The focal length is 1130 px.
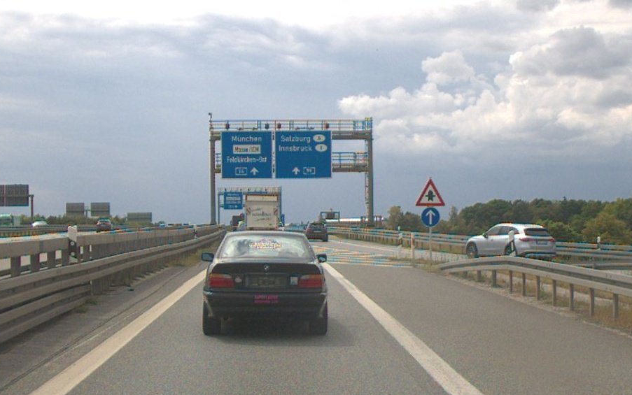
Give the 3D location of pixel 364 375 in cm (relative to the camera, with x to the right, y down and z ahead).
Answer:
(49, 168, 1120)

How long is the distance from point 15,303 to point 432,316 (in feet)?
23.8

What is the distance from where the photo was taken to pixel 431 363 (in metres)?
12.2

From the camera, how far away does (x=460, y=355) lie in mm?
12794

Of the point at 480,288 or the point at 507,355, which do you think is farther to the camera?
the point at 480,288

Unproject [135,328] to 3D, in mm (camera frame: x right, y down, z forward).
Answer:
(-2510, 1744, 15688)

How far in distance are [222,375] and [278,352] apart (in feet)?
7.32

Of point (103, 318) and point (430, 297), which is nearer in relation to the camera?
point (103, 318)

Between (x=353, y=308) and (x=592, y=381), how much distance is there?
28.5ft

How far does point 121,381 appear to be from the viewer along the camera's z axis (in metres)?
10.7

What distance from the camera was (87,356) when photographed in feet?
41.1

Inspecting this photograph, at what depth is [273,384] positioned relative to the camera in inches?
415

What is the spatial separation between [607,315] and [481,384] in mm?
8440

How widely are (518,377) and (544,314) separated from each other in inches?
307

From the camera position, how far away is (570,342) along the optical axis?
14.4 m

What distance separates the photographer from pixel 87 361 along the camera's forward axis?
12101 millimetres

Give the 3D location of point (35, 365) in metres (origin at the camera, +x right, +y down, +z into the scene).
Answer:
(-2.93, 1.67, 11.74)

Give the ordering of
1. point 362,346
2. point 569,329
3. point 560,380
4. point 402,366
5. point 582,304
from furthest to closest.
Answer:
1. point 582,304
2. point 569,329
3. point 362,346
4. point 402,366
5. point 560,380

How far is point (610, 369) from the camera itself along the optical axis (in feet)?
38.6

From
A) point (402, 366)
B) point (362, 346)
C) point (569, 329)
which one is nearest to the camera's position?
point (402, 366)

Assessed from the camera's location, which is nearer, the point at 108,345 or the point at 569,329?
the point at 108,345

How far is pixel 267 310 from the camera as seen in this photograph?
1361cm

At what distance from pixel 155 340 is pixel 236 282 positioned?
1.33 metres
